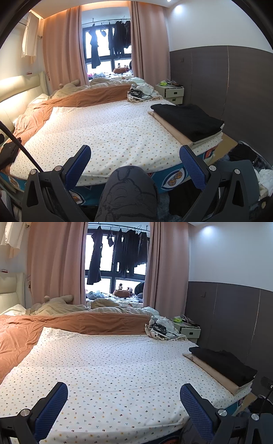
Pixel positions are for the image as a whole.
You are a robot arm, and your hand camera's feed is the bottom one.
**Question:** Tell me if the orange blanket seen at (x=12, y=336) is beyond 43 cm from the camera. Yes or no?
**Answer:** Yes.

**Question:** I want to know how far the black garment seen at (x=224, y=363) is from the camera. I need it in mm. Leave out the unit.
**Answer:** 575

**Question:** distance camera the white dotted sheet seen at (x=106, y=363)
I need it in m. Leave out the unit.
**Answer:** 0.619

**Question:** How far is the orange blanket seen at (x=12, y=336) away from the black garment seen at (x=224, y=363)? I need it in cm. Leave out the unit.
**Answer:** 132.1

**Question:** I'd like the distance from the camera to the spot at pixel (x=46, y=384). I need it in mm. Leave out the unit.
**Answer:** 395

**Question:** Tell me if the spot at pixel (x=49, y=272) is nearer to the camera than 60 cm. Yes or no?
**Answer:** No.

